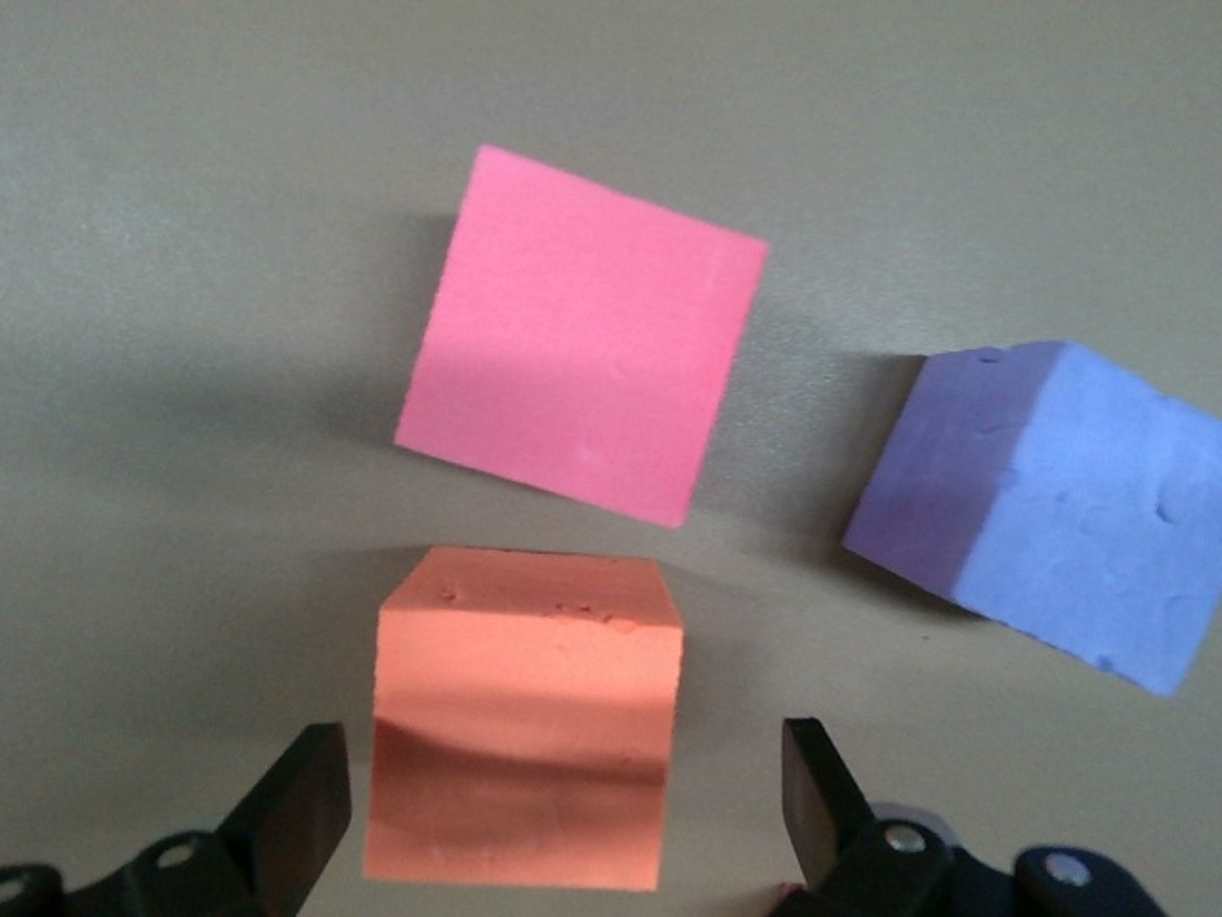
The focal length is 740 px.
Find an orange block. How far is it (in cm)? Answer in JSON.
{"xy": [524, 736], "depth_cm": 14.7}
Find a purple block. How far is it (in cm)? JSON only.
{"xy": [1041, 507], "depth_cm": 15.4}
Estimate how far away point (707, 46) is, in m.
0.196
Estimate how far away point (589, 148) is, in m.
0.197
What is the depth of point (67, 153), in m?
0.188
